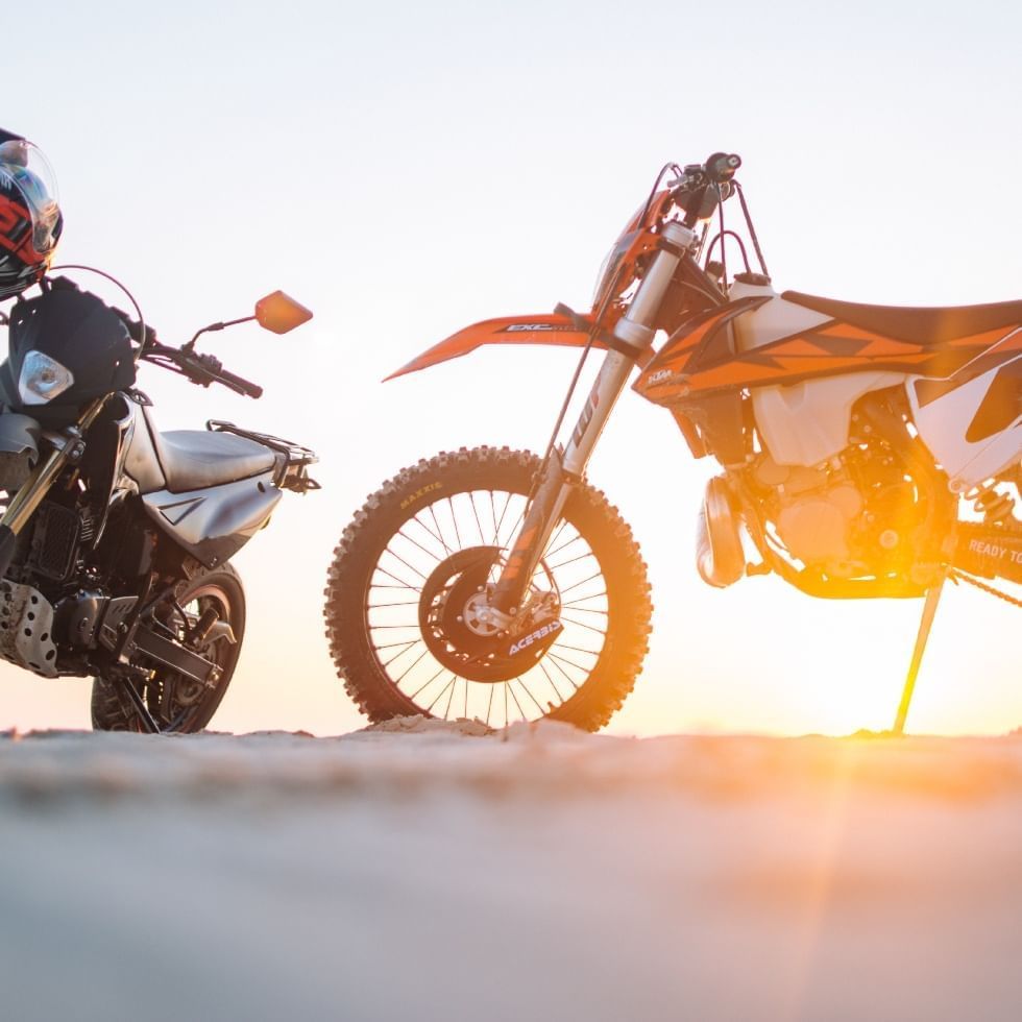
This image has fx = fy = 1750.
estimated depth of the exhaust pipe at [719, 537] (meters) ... 3.73
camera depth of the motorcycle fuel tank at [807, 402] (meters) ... 3.65
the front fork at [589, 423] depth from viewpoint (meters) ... 3.85
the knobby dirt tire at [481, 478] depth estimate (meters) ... 3.84
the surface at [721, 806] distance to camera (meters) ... 1.74
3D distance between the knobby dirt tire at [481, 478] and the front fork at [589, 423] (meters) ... 0.27
